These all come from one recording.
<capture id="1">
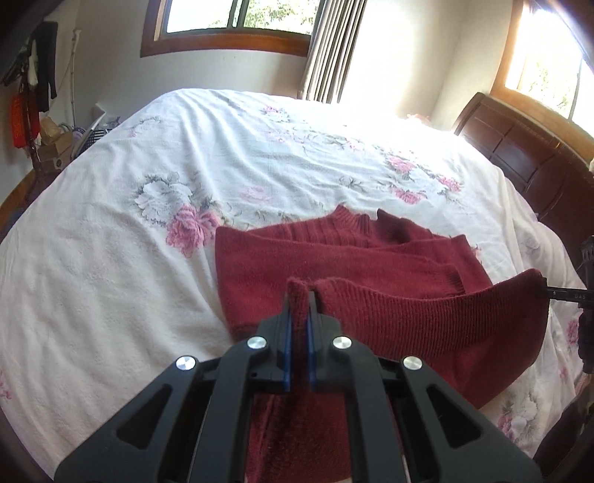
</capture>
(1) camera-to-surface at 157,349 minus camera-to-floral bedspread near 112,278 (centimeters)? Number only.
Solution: -3.8
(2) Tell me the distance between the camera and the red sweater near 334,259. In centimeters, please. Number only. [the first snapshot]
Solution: 32.6
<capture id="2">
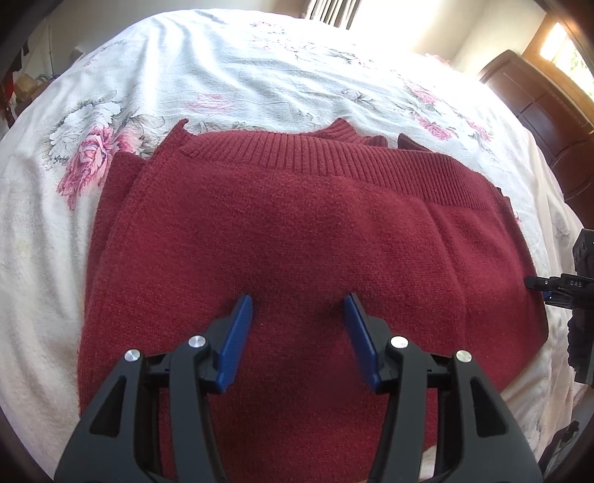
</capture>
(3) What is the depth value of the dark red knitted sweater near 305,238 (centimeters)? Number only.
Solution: 13.6
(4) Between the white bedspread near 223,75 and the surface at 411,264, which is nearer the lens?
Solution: surface at 411,264
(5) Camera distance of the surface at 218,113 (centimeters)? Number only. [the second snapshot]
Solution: 23.1
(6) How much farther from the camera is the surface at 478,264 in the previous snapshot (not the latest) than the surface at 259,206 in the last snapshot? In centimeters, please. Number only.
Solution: 23.2
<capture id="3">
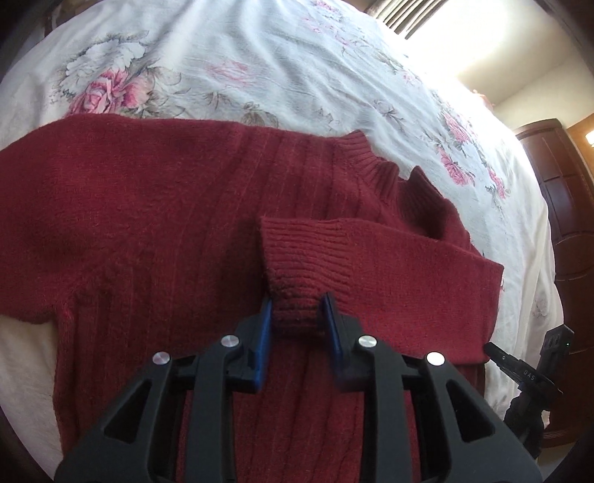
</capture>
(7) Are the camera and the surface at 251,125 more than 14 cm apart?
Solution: Yes
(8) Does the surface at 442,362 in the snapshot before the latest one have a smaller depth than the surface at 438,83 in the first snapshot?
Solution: Yes
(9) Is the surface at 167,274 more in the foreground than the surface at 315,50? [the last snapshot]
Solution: Yes
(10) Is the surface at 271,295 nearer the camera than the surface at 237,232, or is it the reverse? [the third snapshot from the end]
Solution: surface at 271,295
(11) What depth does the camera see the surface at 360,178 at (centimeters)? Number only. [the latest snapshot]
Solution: 20.3
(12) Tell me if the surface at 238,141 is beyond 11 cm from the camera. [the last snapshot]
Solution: Yes
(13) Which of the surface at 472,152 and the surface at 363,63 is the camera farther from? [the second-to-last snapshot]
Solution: surface at 363,63
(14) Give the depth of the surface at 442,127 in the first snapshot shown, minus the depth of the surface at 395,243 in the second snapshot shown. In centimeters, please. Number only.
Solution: 133.2
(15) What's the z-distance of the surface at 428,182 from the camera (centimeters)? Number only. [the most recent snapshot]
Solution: 23.2
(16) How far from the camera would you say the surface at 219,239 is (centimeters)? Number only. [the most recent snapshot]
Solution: 13.1
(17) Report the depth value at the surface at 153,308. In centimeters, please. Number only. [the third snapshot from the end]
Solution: 22.6
